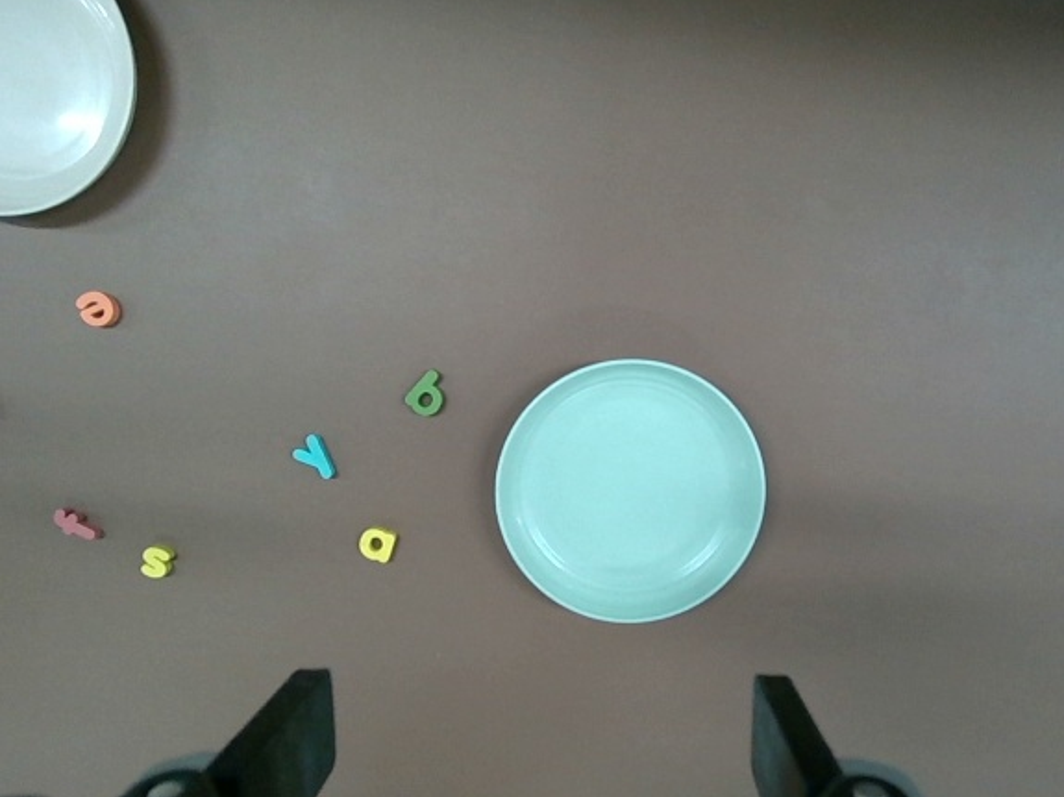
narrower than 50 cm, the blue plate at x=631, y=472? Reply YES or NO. YES
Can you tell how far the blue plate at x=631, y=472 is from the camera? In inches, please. 21.5 in
